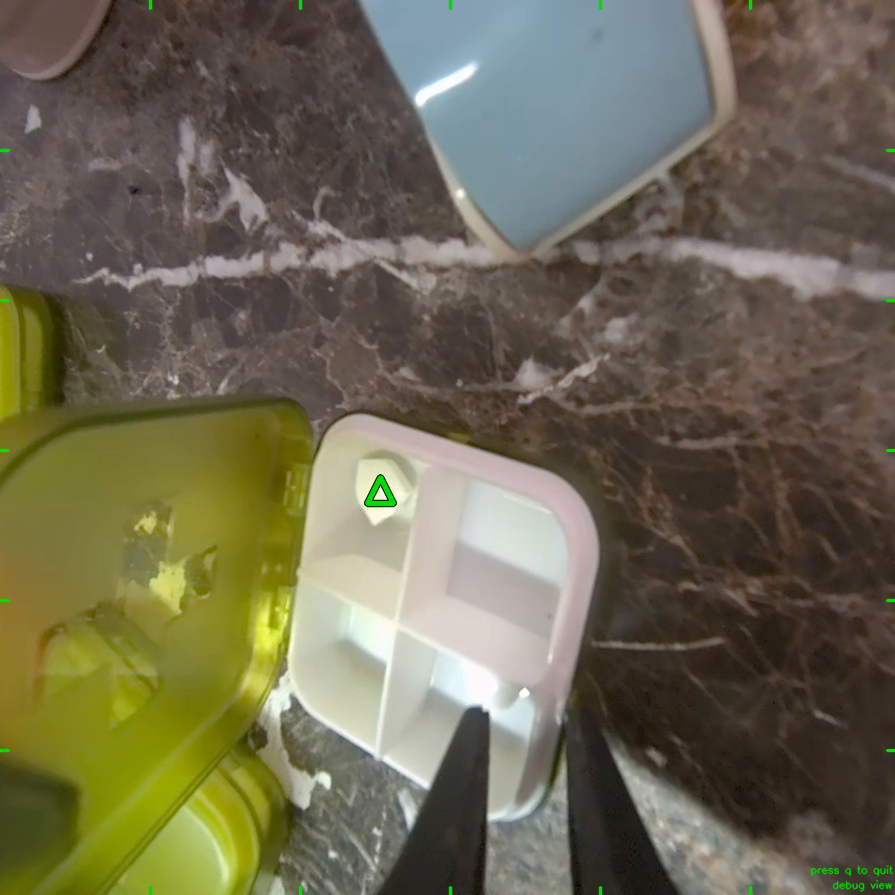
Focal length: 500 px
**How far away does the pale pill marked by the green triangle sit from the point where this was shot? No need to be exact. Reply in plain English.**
I'd estimate 11 centimeters.

